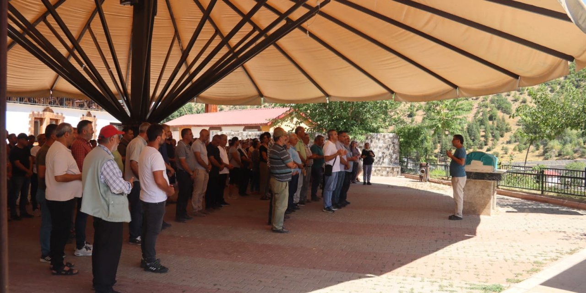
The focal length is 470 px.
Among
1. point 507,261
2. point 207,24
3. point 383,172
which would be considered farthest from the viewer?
point 383,172

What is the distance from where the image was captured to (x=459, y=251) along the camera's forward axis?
8.14 meters

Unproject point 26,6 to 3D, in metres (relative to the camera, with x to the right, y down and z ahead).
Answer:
(-5.12, -2.70, 9.03)

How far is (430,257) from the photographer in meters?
7.66

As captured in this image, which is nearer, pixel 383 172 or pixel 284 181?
pixel 284 181

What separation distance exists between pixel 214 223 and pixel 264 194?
4.36m

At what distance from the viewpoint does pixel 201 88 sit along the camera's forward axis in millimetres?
8492

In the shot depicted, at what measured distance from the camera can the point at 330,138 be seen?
38.7 feet

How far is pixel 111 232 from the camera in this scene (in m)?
5.32

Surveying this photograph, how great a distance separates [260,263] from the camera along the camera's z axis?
707cm

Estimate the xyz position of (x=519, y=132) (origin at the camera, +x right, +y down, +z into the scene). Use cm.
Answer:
(1174, -72, 2434)

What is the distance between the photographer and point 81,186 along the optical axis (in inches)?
246

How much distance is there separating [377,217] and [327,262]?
456 cm

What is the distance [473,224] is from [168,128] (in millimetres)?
7086

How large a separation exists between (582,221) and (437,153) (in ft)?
144

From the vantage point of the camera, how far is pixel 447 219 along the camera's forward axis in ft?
37.4

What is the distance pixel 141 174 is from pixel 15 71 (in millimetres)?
8348

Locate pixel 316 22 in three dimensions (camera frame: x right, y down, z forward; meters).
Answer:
(0.49, -2.56, 9.66)

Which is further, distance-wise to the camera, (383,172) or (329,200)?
(383,172)

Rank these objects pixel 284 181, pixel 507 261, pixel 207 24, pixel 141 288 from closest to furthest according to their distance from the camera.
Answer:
pixel 141 288
pixel 507 261
pixel 284 181
pixel 207 24

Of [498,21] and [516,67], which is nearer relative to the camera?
[498,21]

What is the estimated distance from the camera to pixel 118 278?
611 cm

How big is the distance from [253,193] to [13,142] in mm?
7529
